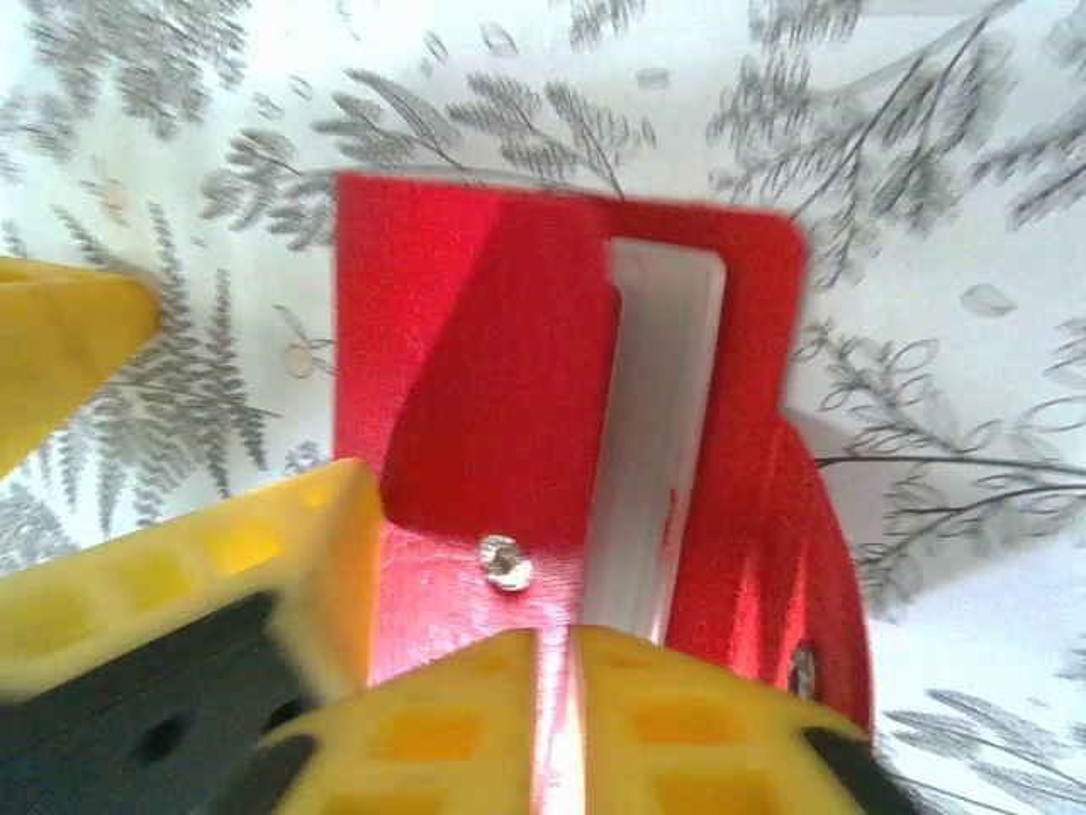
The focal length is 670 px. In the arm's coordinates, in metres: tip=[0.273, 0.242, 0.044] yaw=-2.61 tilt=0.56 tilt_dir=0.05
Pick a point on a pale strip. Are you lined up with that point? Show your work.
Pale strip: at (654, 425)
Where the gripper would land: (625, 585)
Gap right in the picture ≈ 0.004 m
Gap up in the picture ≈ 0.029 m
Picture right, in the arm's axes = (cos(yaw), sin(yaw)) = (cos(-2.61), sin(-2.61)) = (-0.862, -0.507)
Picture up, in the arm's axes = (-sin(yaw), cos(yaw)) = (0.507, -0.862)
Move = gap right · picture right + gap up · picture up = 0.004 · (-0.862, -0.507) + 0.029 · (0.507, -0.862) = (0.011, -0.027) m
Goal = tip + move = (0.273, 0.242) + (0.011, -0.027) = (0.284, 0.215) m
Distance to move = √(0.011² + (-0.027)²) = 0.029 m
Lined up (within 0.02 m)? 0.029 ≥ 0.02, so no
